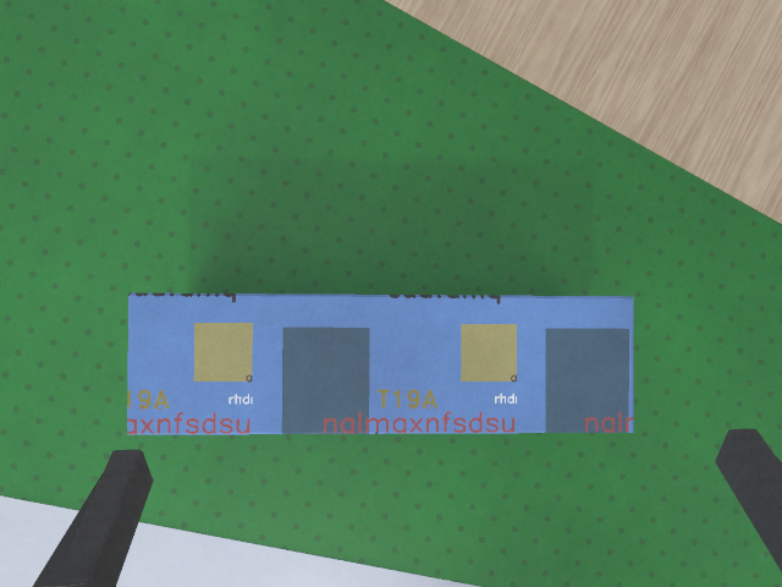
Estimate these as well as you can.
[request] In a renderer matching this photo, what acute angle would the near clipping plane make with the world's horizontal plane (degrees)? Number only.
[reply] 3
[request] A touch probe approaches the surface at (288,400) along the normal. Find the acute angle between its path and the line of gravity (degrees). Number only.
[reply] 0
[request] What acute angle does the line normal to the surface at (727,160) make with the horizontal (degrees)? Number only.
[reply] 90
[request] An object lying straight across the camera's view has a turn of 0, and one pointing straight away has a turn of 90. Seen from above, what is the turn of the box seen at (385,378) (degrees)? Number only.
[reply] 0
